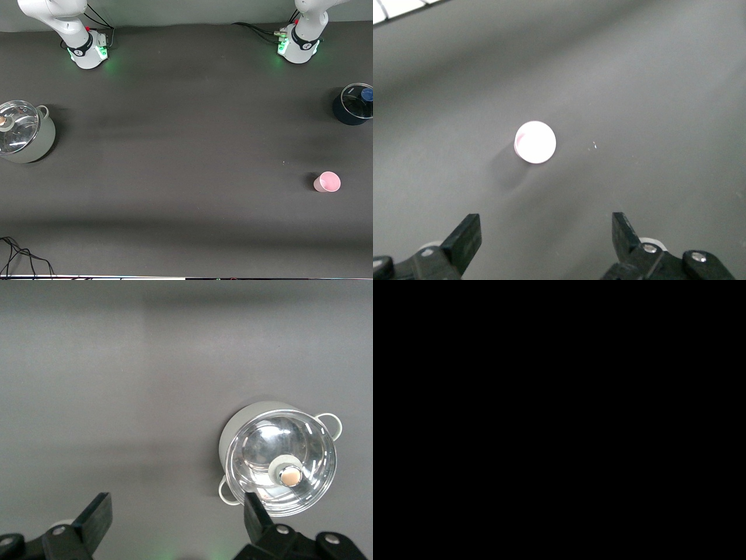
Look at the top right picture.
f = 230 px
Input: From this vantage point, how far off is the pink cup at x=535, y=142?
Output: About 42.0 cm
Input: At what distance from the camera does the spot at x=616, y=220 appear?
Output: About 13.9 cm
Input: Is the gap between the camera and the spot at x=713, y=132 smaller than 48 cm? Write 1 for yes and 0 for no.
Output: 0
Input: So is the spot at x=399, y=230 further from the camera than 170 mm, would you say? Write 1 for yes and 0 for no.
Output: 1
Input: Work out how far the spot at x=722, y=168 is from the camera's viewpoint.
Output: About 69.7 cm
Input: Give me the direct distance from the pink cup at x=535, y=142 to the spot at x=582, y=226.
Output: About 23.8 cm
